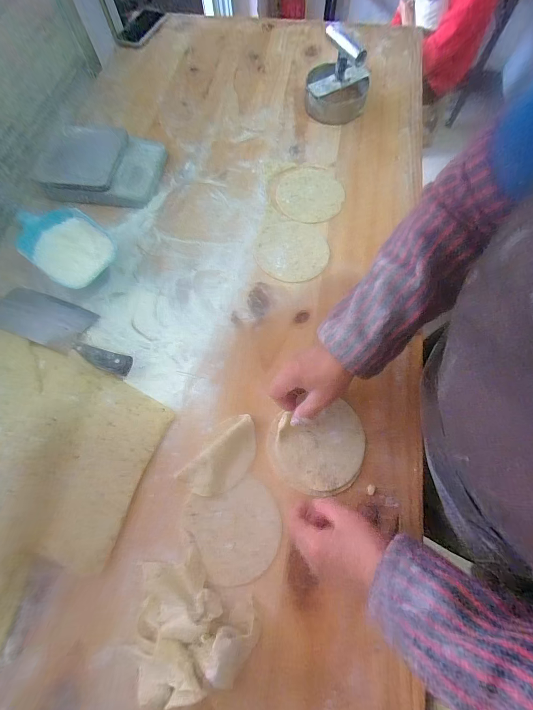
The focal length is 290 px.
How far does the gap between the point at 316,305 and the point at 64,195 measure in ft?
1.758

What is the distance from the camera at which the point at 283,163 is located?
0.605m

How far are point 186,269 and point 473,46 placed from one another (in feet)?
5.821

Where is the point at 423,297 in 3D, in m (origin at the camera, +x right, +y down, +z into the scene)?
(0.165, -0.061, 0.307)

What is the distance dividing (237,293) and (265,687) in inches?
20.46

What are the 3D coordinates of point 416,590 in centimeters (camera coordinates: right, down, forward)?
(12.8, 20.1, 24.8)

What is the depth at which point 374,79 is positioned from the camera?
671 millimetres

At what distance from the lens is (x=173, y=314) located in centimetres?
49.6

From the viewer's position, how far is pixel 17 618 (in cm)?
36.1

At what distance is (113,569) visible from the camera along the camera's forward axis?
1.232 ft

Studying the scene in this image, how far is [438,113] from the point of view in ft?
5.163

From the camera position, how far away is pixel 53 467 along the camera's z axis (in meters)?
0.402

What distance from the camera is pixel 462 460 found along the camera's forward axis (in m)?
0.236

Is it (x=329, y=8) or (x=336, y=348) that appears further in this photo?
(x=329, y=8)

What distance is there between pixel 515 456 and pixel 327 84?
762mm

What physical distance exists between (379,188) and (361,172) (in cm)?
5.3

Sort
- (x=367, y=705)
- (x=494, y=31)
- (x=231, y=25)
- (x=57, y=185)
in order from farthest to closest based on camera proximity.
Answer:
1. (x=494, y=31)
2. (x=231, y=25)
3. (x=57, y=185)
4. (x=367, y=705)

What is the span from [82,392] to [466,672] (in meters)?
0.511

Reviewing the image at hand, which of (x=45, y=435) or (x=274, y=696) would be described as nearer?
(x=274, y=696)

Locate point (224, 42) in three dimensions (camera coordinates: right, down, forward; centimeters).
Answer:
(-10.4, -77.9, 72.5)

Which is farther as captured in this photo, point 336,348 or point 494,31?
point 494,31

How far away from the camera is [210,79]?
693 mm

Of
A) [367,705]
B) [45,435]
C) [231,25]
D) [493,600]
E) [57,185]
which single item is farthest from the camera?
[231,25]
